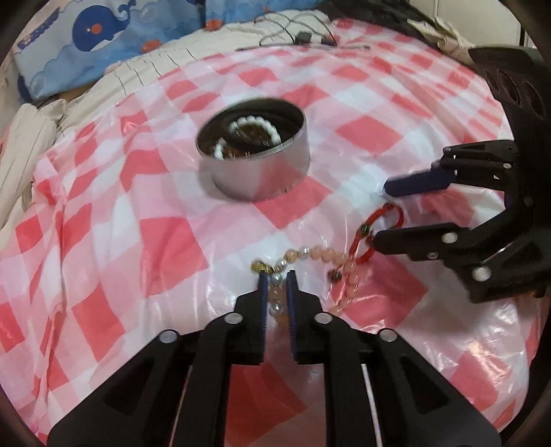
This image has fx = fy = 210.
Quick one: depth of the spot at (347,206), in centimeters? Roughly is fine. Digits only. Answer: 16
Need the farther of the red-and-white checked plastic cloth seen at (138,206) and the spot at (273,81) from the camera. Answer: spot at (273,81)
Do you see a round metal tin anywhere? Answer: Yes.
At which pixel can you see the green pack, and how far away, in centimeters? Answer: No green pack visible.
